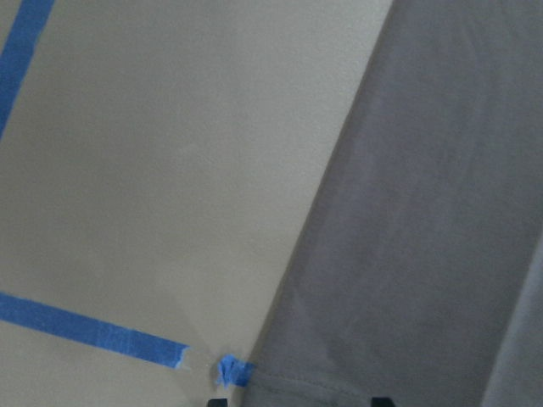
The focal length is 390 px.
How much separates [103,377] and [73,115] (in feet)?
0.338

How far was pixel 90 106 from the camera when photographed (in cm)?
15.1

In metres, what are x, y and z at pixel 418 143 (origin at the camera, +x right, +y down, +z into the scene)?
(0.065, -0.027, 0.174)

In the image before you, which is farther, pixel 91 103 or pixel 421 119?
pixel 421 119

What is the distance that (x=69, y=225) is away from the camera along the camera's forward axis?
0.152 metres

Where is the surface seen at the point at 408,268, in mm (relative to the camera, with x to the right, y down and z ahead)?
(61, 28, 176)

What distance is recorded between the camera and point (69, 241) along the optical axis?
0.152 meters

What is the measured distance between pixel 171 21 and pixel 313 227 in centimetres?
10.1

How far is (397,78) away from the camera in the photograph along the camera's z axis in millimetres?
171

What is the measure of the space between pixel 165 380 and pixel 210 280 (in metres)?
0.044

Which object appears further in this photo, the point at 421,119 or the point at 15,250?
the point at 421,119

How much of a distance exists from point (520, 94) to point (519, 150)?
0.085ft

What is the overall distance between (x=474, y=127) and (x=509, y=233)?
5.3 cm

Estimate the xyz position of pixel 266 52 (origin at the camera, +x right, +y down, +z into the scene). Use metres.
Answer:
(-0.002, -0.063, 0.162)

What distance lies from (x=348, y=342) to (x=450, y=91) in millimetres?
120

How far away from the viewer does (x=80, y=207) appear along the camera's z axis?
15.2 cm

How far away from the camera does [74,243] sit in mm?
152

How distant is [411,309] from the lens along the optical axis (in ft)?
0.583

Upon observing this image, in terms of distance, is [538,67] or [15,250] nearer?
[15,250]

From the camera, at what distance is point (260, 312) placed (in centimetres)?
16.6

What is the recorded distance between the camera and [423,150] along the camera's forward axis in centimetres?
17.4
